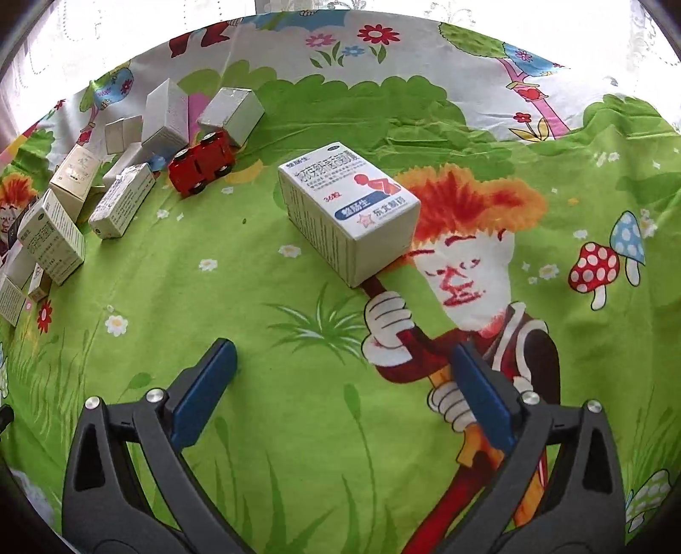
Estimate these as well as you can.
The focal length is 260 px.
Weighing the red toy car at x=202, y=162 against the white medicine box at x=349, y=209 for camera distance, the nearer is the white medicine box.
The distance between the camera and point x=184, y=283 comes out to 133 mm.
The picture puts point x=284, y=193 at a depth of 141 mm.
